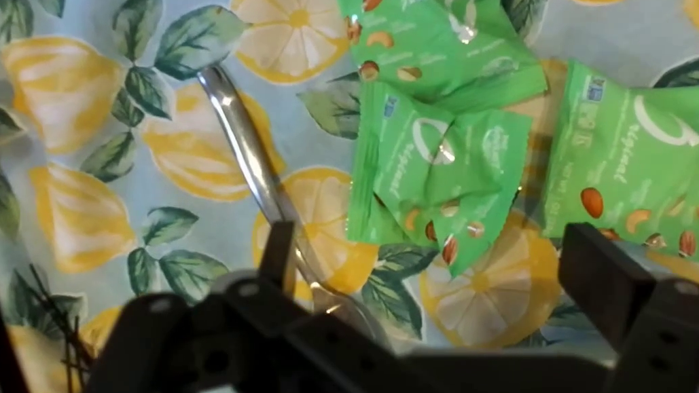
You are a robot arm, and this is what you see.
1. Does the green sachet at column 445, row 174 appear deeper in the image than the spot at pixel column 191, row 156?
no
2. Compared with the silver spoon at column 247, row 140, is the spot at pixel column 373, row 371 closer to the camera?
yes
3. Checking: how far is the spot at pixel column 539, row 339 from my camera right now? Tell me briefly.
Its depth is about 10.6 in.
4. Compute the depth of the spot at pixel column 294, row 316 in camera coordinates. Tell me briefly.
Close to 4.0 in.
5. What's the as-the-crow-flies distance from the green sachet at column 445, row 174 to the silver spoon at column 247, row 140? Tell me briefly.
Just about 4.4 in.
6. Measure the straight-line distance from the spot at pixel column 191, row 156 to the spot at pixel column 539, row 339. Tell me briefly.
Somewhere around 8.6 in.
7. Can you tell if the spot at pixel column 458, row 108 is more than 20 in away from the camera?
no
